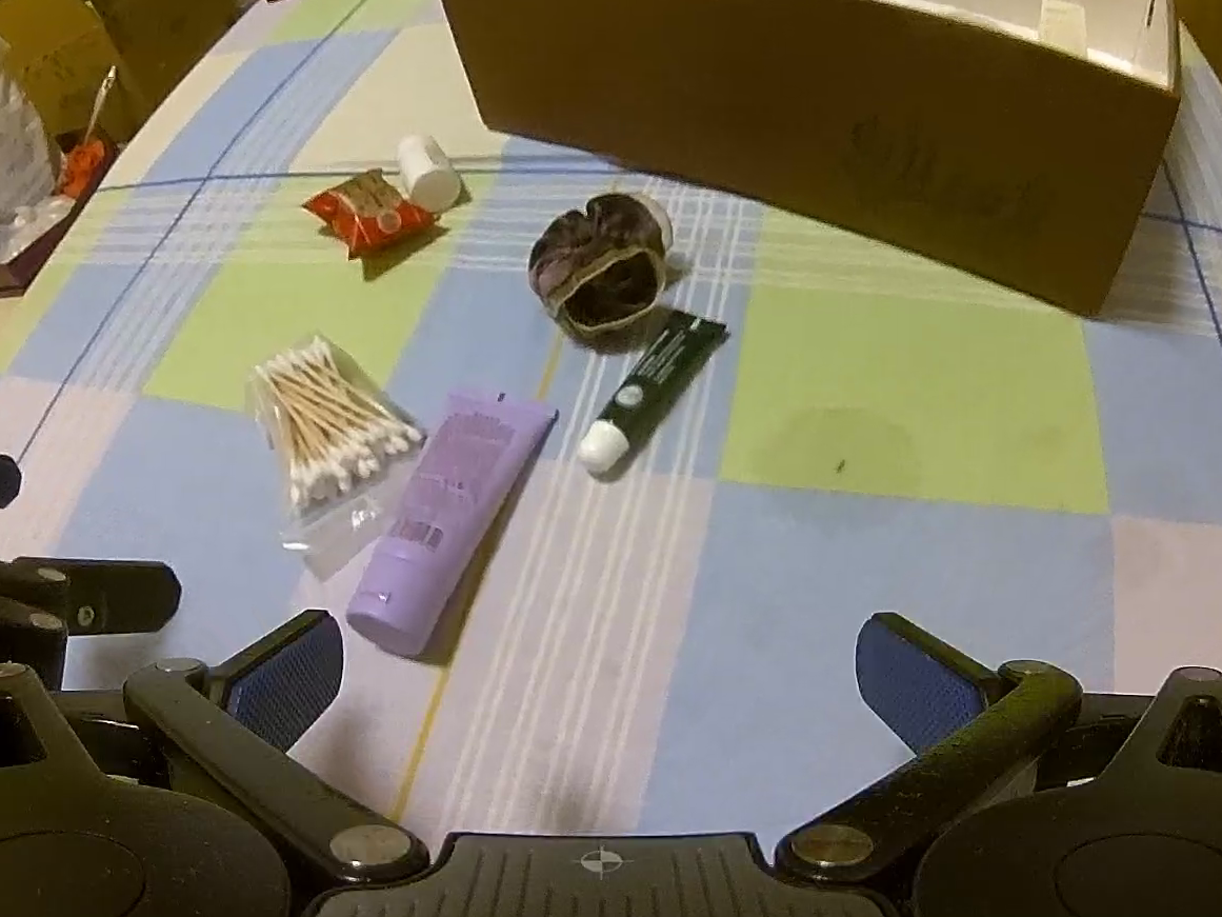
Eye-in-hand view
Input: At the same range, which of the brown cardboard box at <915, 116> or the purple tube would return fewer points to a depth camera?
A. the brown cardboard box B. the purple tube
Output: B
Input: Is a small cleared corner of the counter enough for the purple tube if it's enough for the brown cardboard box at <915, 116>?
A. no B. yes
Output: B
Input: For the part of the brown cardboard box at <915, 116> to be kept by the crop, which half of the frame should be trimmed off, left or right?
A. right B. left
Output: B
